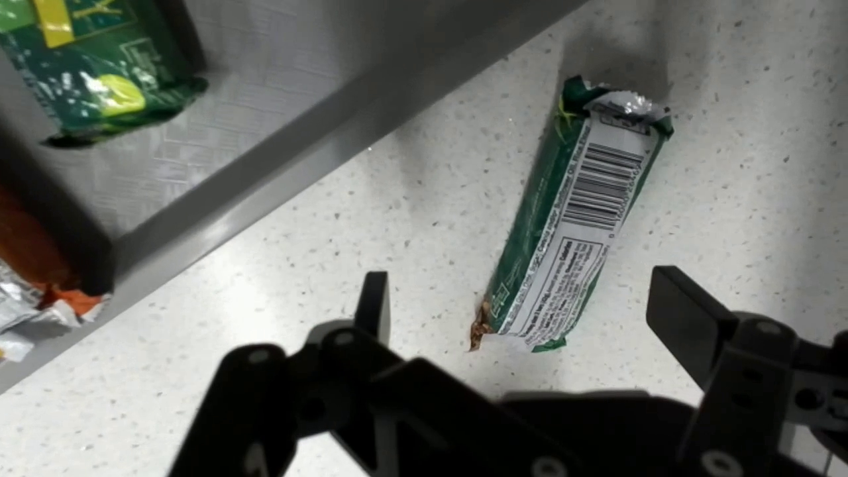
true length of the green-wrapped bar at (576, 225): 4.3 in
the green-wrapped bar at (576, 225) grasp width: 1.6 in
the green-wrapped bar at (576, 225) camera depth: 7.5 in
